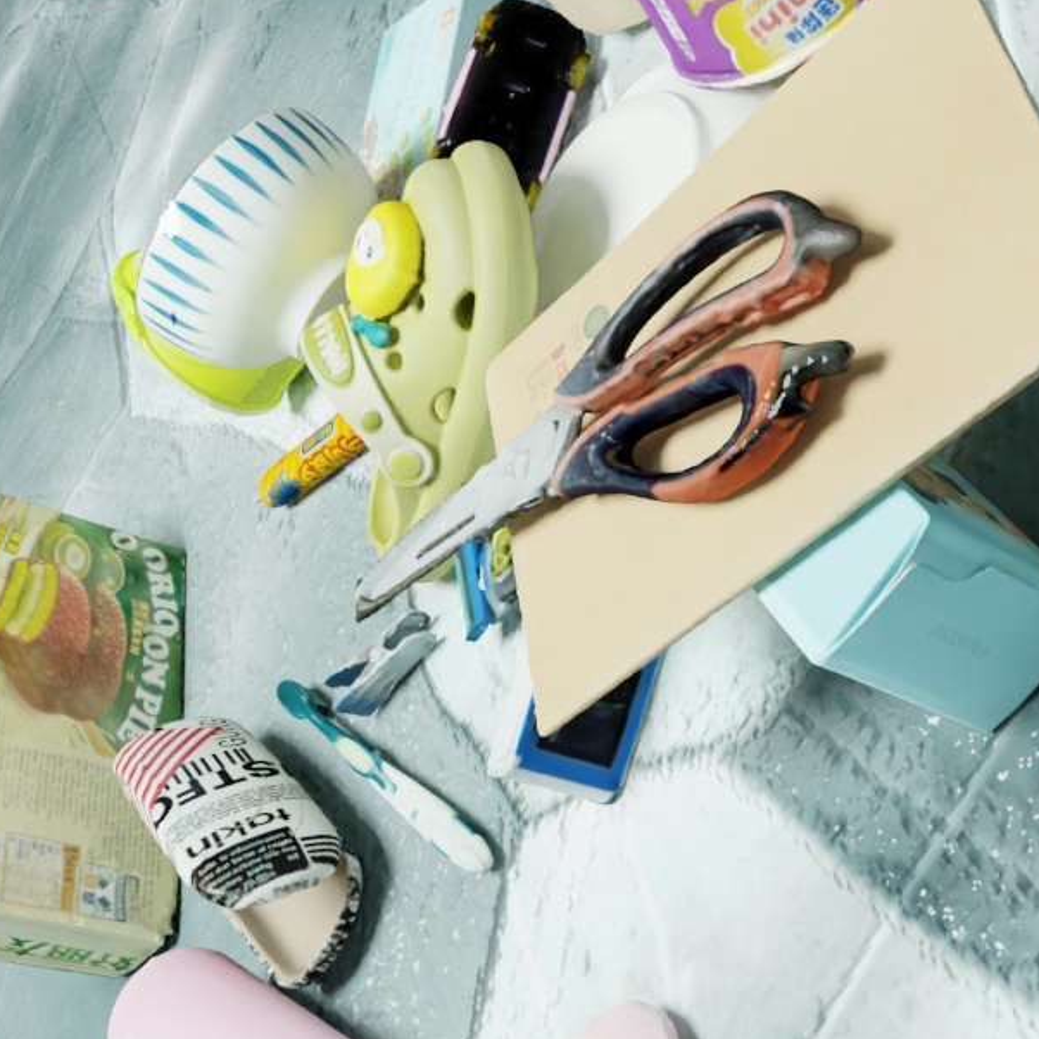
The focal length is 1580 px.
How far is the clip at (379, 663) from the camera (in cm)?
67.7
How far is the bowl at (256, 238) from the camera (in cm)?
68.0
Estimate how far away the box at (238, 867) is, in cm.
69.0
